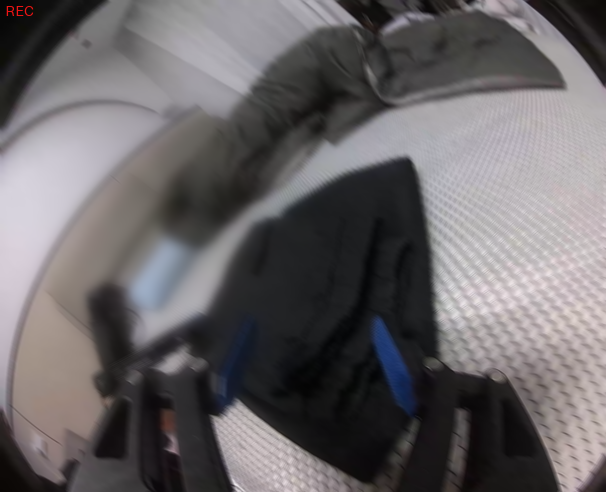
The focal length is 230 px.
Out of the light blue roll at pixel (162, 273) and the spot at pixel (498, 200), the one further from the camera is the light blue roll at pixel (162, 273).
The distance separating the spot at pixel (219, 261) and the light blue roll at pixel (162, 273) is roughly 443 mm.
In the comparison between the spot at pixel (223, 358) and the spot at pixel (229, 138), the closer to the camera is the spot at pixel (223, 358).
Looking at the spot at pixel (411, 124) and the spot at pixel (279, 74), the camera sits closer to the spot at pixel (411, 124).
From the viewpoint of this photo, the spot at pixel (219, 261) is 626 mm away.
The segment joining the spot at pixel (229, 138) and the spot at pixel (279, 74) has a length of 287 mm.
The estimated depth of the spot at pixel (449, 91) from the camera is 344 mm.
